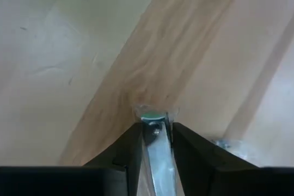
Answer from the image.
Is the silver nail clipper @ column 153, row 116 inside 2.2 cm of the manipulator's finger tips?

yes

